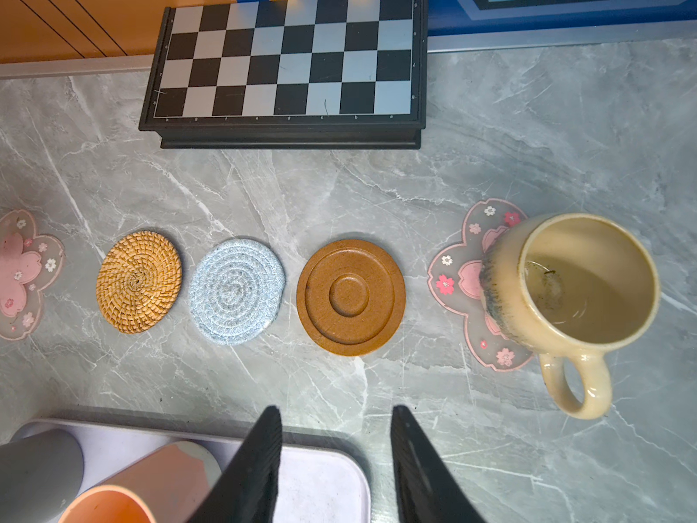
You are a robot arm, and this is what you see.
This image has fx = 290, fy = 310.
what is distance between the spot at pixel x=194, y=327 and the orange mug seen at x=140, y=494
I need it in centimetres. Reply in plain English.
The orange mug seen at x=140, y=494 lies at a distance from the spot at pixel x=194, y=327 of about 14.3 cm.

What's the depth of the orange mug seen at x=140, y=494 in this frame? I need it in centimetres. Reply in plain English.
Looking through the camera, the orange mug seen at x=140, y=494 is about 19.9 cm away.

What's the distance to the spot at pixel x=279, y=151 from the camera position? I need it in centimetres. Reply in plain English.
The spot at pixel x=279, y=151 has a depth from the camera of 34.0 cm.

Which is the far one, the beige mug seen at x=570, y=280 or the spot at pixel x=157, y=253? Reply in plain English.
In terms of distance to the camera, between the beige mug seen at x=570, y=280 and the spot at pixel x=157, y=253 the larger belongs to the spot at pixel x=157, y=253.

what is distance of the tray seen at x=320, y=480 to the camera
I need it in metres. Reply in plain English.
The tray seen at x=320, y=480 lies at roughly 0.275 m from the camera.

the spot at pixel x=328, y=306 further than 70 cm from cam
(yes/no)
no

